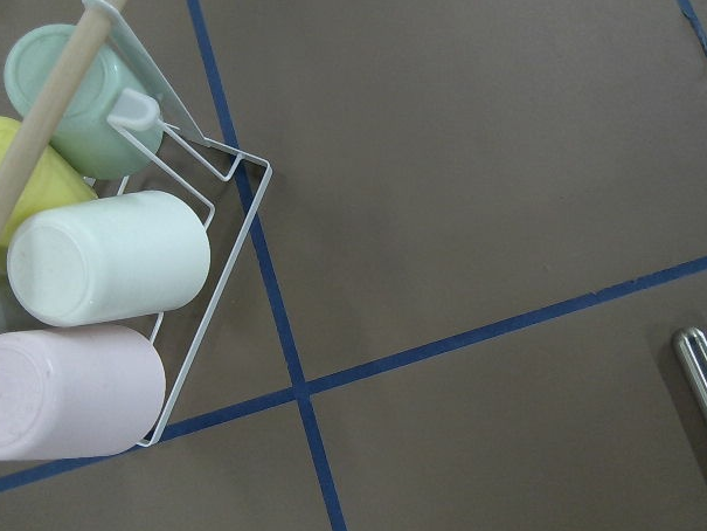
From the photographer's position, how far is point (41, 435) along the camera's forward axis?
0.245 meters

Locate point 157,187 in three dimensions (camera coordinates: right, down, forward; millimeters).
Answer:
(-156, -62, 435)

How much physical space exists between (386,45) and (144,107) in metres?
0.247

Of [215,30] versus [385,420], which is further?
[215,30]

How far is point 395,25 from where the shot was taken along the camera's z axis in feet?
1.502

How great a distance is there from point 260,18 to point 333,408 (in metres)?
0.327

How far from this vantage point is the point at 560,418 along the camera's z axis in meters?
0.397

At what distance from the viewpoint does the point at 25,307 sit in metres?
0.268

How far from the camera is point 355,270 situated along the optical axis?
1.378ft

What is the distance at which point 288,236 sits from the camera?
426 mm

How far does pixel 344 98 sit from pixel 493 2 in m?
0.154

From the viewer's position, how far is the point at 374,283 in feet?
1.372

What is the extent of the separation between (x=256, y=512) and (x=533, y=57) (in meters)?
0.417

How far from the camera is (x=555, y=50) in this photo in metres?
0.450

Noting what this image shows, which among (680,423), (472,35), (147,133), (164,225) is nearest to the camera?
(164,225)

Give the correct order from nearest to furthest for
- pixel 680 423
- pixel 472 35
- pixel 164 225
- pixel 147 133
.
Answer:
pixel 164 225, pixel 147 133, pixel 680 423, pixel 472 35

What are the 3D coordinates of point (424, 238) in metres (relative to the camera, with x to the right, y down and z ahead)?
(0.056, -0.021, 0.424)

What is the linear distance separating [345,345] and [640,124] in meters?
0.298

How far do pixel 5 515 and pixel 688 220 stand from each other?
1.828ft

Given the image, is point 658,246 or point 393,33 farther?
point 393,33

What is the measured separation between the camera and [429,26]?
45.7 centimetres

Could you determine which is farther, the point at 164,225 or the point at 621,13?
the point at 621,13

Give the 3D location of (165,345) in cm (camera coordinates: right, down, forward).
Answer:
(-14.2, 6.0, 41.2)
